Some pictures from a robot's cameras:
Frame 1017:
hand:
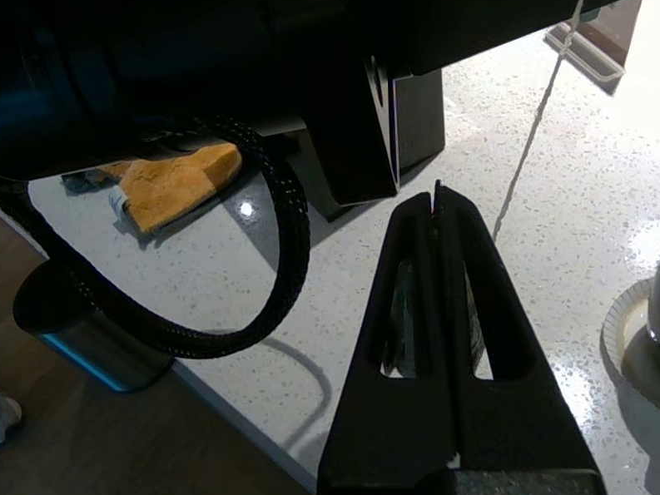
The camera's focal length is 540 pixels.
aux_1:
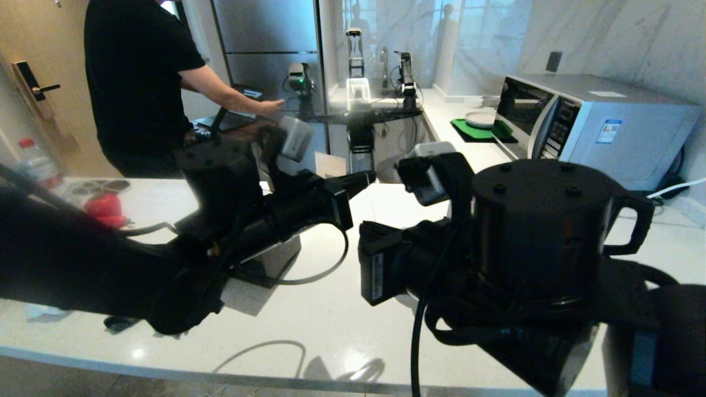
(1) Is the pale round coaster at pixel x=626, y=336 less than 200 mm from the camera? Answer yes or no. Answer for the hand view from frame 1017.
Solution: No.
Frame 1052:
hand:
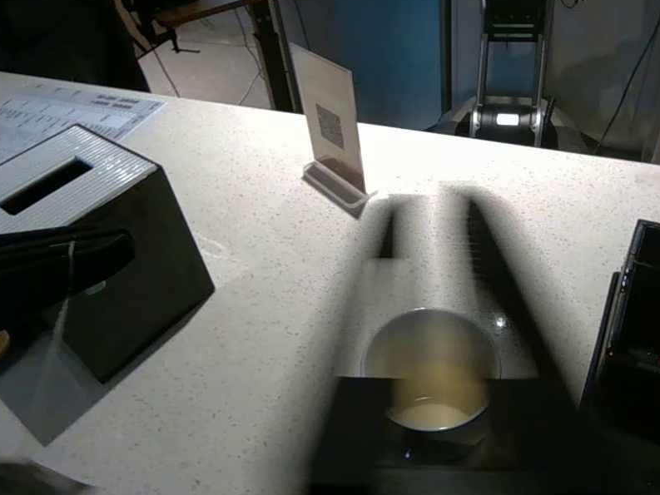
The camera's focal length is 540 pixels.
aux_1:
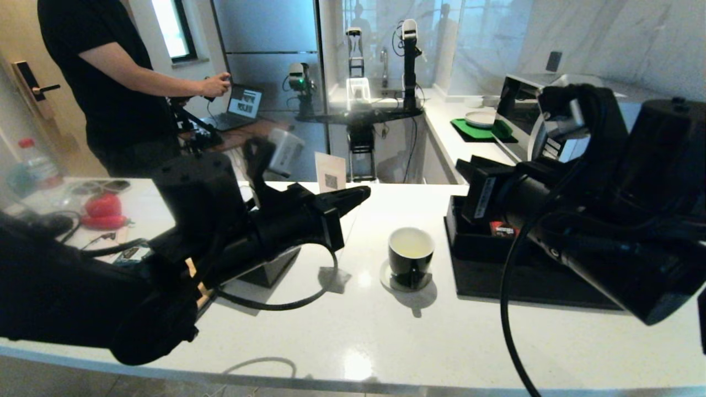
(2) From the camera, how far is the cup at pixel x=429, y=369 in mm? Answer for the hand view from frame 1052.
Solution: 393 mm.
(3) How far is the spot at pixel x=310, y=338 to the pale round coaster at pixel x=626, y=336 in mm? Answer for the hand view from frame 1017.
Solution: 226 mm.
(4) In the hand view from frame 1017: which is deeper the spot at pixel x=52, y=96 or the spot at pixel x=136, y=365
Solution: The spot at pixel x=136, y=365.
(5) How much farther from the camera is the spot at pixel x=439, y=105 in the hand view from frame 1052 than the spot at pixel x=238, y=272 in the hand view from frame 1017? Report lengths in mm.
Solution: 1464 mm.
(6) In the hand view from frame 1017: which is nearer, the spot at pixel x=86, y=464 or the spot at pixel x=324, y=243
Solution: The spot at pixel x=324, y=243.
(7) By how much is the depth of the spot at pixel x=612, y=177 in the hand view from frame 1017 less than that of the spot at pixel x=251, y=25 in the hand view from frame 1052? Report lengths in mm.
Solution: 1051 mm.
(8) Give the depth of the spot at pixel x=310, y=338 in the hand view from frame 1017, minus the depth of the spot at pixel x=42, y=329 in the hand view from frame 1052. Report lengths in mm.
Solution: -146 mm.
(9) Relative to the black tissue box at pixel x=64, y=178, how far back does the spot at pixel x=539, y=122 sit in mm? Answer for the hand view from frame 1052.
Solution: 798 mm.
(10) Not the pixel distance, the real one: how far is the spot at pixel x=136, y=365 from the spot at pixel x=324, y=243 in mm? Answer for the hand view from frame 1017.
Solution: 996 mm.
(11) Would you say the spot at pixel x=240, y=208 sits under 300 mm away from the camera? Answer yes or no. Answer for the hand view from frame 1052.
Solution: No.
